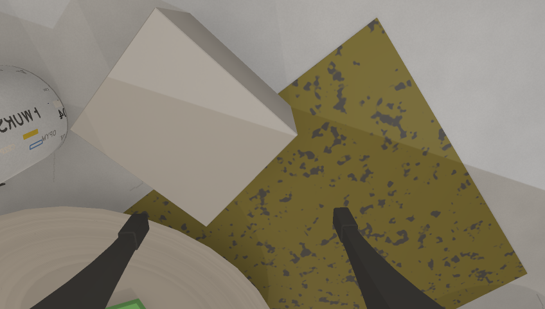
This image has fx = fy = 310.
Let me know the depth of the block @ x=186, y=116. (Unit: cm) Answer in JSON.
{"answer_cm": 12.5}

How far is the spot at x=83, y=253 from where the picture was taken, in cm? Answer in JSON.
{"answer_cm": 20.6}

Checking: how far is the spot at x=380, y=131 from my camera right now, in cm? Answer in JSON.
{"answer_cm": 18.2}

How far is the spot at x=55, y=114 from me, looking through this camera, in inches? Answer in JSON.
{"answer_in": 6.5}

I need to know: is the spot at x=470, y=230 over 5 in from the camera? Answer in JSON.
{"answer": true}

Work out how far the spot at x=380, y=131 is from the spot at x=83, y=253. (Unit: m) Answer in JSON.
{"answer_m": 0.206}

